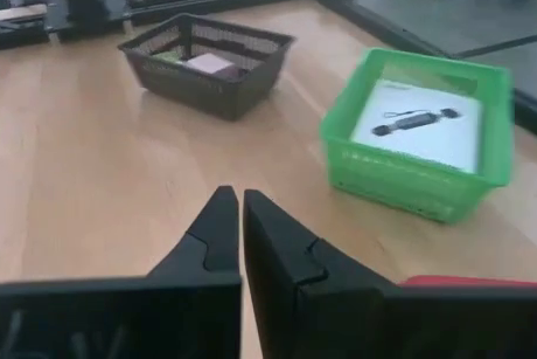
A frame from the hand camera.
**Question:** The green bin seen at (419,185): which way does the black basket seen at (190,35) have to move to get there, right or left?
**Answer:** right

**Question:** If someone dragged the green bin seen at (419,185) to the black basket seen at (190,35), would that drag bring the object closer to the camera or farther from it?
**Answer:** farther

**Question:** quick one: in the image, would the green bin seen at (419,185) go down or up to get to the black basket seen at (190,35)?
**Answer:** up

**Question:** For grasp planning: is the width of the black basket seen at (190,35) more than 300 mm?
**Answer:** no

